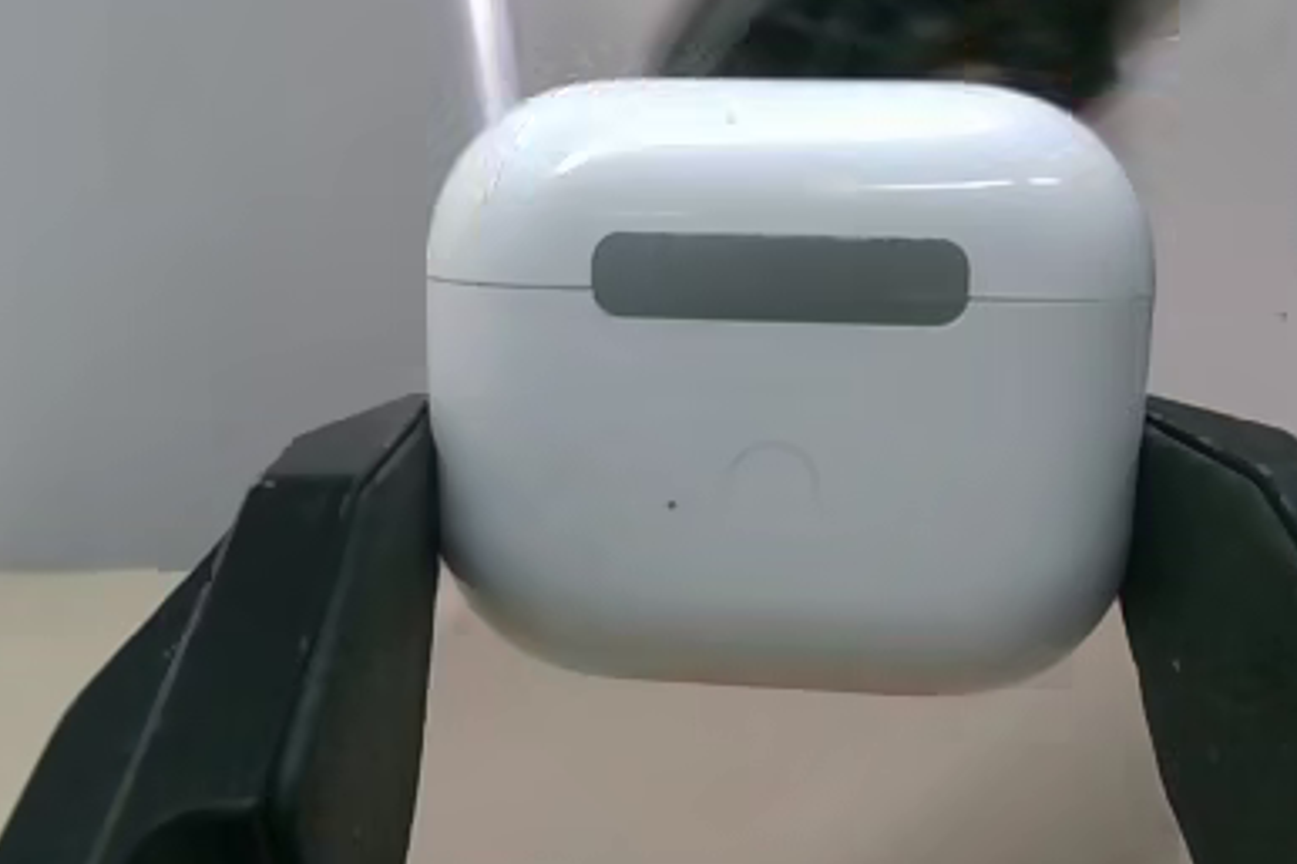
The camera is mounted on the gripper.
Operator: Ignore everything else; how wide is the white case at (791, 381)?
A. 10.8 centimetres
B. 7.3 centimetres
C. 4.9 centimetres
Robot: C.
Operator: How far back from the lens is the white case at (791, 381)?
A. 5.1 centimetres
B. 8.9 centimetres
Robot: B.
